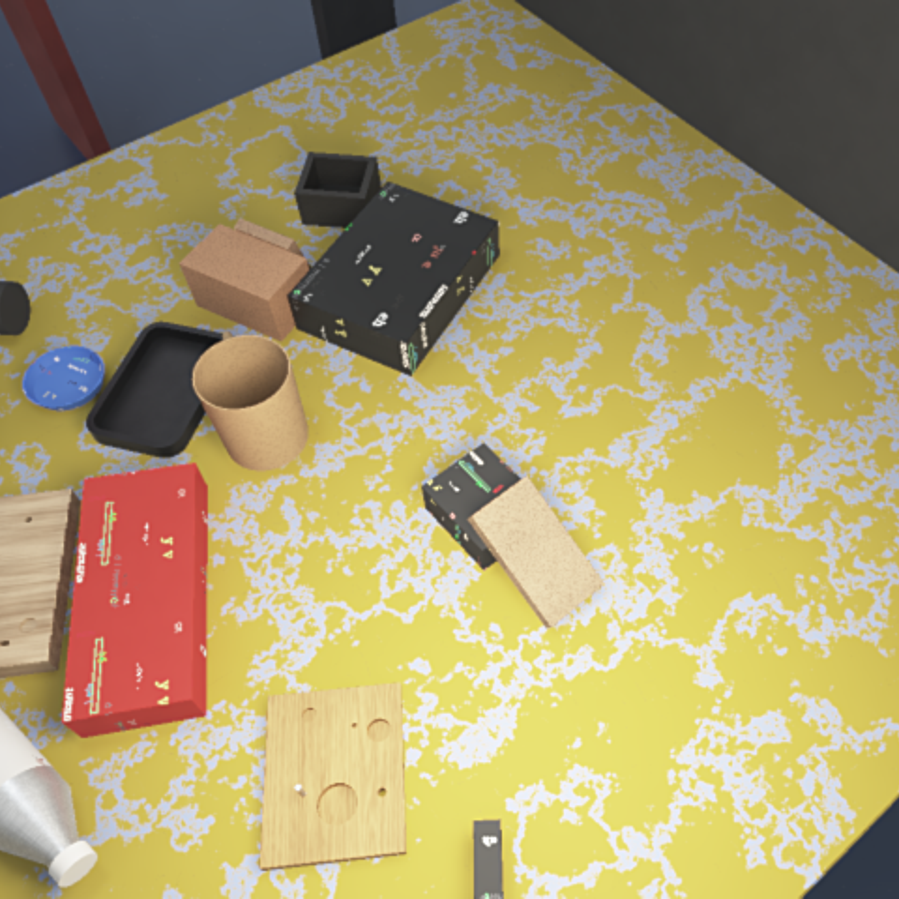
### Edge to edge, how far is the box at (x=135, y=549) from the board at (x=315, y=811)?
around 0.052 m

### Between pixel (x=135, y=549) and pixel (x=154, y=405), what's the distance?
around 0.197 m

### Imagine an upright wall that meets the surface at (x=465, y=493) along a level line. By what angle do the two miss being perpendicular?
around 0°

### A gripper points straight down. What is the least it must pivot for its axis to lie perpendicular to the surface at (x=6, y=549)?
around 0°

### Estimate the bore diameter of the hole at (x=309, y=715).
around 0.012 m

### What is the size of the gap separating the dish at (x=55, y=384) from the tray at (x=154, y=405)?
around 0.011 m

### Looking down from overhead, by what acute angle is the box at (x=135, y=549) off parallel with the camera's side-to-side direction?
around 82°

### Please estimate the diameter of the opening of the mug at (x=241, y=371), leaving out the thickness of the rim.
around 0.085 m

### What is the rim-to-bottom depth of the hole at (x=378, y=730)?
around 0.007 m

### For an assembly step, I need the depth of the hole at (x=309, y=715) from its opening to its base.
around 0.004 m

